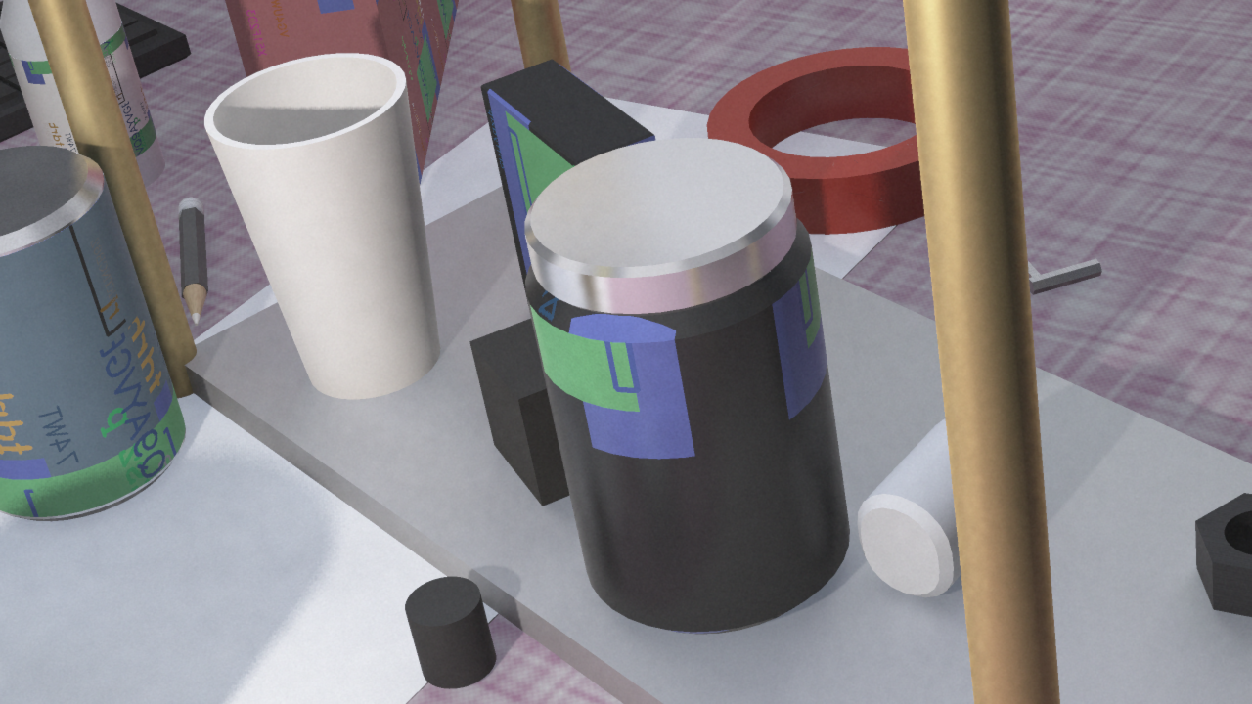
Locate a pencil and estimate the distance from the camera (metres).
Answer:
(193, 255), 0.880 metres

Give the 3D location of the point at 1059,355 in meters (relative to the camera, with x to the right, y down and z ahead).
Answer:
(0.146, 0.001, 0.743)

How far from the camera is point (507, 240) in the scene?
84.4cm

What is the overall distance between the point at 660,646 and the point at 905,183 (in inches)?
10.23

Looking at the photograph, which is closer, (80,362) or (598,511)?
(598,511)

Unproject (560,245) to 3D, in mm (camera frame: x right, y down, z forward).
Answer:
(-17, -28, 580)

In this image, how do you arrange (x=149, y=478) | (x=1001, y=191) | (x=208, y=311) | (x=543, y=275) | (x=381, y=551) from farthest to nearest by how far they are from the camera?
1. (x=208, y=311)
2. (x=149, y=478)
3. (x=381, y=551)
4. (x=543, y=275)
5. (x=1001, y=191)

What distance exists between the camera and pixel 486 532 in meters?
0.69

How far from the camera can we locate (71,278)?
0.71 metres

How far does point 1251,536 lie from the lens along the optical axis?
0.62m

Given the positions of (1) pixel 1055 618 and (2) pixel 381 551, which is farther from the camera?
(2) pixel 381 551

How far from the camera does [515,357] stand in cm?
69.5

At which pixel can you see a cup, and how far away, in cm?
[335,215], 71.9 cm

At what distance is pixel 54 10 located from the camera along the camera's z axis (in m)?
0.73

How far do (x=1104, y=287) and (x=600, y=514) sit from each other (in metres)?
0.24

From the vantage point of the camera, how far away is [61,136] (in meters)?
0.94

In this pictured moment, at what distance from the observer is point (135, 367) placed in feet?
2.44

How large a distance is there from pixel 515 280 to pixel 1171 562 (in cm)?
28.7

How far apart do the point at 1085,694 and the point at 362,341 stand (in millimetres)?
284
